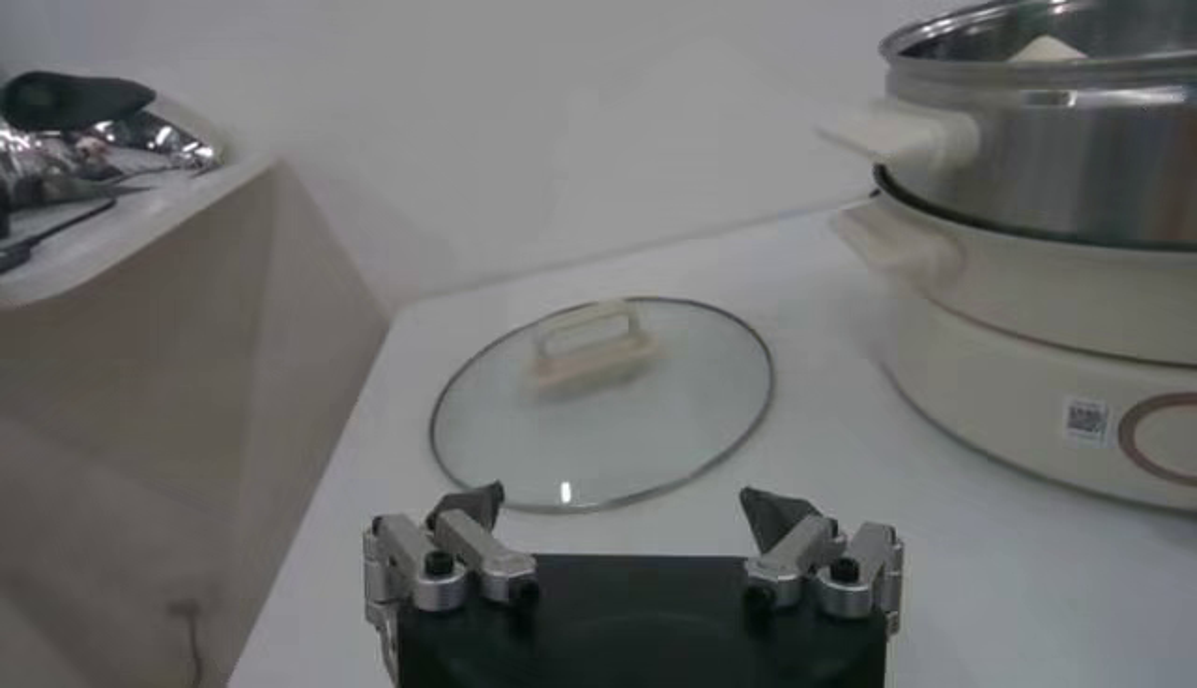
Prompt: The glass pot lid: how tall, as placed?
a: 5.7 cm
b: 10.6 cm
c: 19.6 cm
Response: a

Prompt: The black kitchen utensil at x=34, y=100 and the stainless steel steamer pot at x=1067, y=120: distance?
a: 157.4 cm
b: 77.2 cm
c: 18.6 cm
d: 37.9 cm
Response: b

